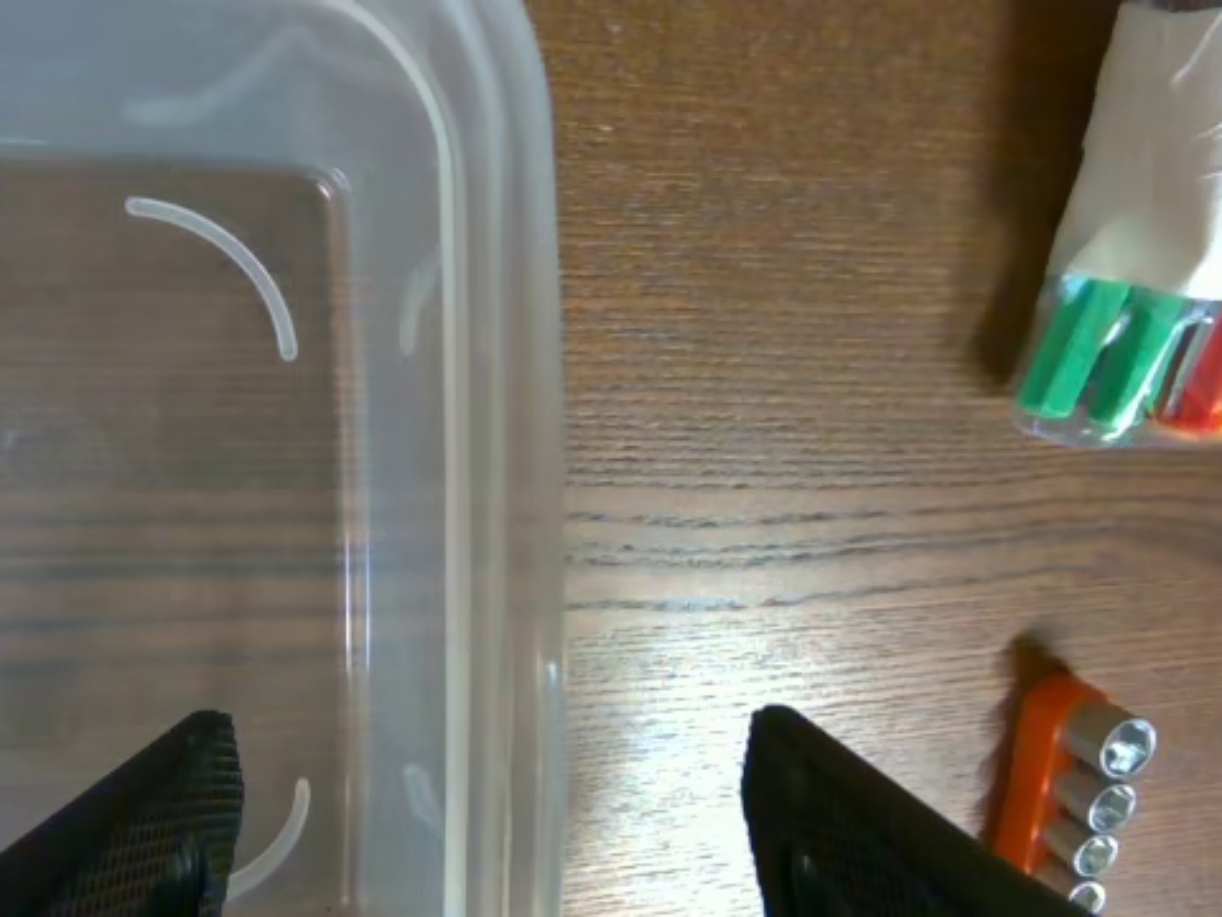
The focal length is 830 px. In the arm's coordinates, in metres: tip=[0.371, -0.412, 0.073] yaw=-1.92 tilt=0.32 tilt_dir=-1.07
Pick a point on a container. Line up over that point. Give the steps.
Container: pixel (120, 253)
Where the gripper would land: (412, 540)
Gap right in the image ≈ -0.052 m
Gap up in the image ≈ 0.056 m
Image right, in the arm's axes = (cos(yaw), sin(yaw)) = (cos(-1.92), sin(-1.92)) = (-0.342, -0.940)
Image up, in the arm's axes = (-sin(yaw), cos(yaw)) = (0.940, -0.342)
Move = gap right · image right + gap up · image up = -0.052 · (-0.342, -0.940) + 0.056 · (0.940, -0.342) = (0.070, 0.030) m
New position = tip + move = (0.371, -0.412) + (0.070, 0.030) = (0.441, -0.382) m
Distance to move = √(0.070² + 0.030²) = 0.076 m
Lined up to begin with (within 0.02 m)? 0.076 ≥ 0.02, so no
